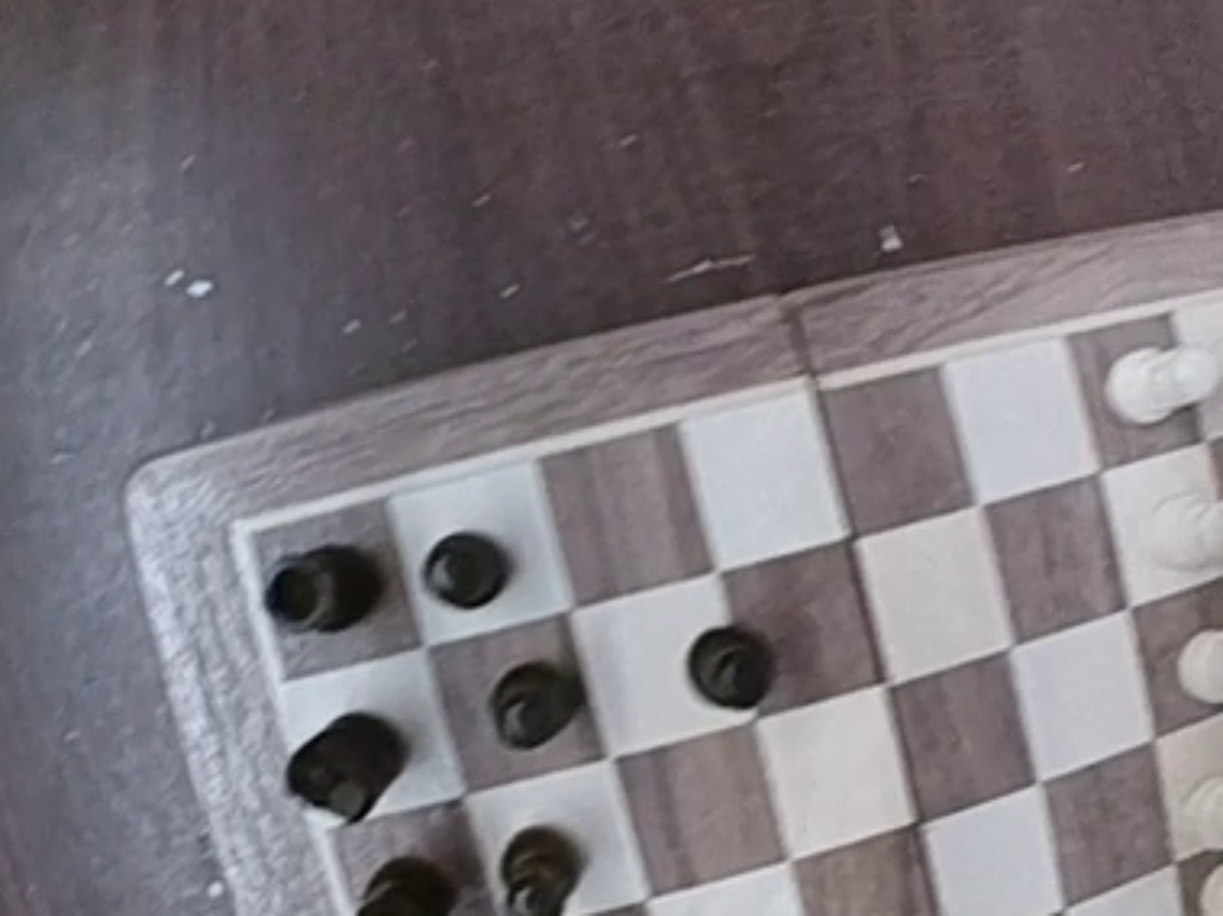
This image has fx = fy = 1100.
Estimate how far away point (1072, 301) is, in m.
0.225
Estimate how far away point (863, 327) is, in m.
0.220
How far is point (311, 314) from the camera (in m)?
0.235
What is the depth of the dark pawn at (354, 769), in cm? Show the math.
Real span ≈ 1.5 cm
Edge pixels: (314, 738), (383, 791)
Span in the image = √((383 - 314)² + (791 - 738)²) = 87 px
Depth = focal length × real span / span in the image = 1100 × 1.5 / 87 = 19.0 cm
